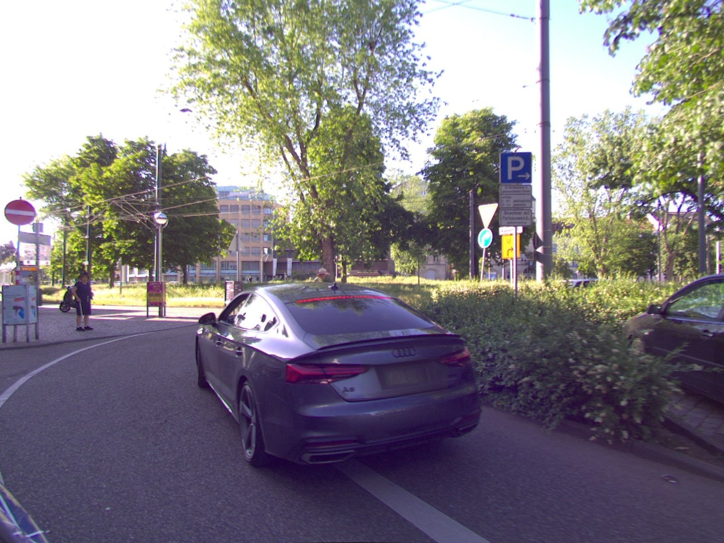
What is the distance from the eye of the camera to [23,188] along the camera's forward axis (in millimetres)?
47496

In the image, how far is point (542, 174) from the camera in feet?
208

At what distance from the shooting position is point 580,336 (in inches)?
173

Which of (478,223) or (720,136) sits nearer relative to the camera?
(720,136)

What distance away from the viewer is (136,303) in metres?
27.0

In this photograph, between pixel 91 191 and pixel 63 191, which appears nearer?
pixel 91 191

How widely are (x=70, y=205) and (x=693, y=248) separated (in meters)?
85.3

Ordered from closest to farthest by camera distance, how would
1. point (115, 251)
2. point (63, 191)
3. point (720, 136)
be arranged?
point (720, 136), point (115, 251), point (63, 191)

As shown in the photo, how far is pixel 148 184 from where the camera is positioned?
117 ft

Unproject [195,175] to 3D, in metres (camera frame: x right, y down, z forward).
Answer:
(-19.09, -10.73, 51.60)

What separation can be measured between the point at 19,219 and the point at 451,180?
95.6 ft

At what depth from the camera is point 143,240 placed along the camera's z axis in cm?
3768

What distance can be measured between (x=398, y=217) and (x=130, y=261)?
24170 millimetres

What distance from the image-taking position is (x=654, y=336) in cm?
417

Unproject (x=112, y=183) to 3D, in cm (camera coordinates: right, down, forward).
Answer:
(-1993, -688, 3580)

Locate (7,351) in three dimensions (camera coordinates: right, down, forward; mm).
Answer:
(-7460, 1627, 9399)

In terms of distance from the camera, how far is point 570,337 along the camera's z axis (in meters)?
4.46

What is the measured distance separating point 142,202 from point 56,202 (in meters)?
20.7

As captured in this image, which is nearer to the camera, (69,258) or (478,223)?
(478,223)

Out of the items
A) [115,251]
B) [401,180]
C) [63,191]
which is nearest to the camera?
[115,251]

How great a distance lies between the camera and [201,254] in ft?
138

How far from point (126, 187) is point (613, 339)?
42469mm

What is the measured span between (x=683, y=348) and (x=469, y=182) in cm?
3120
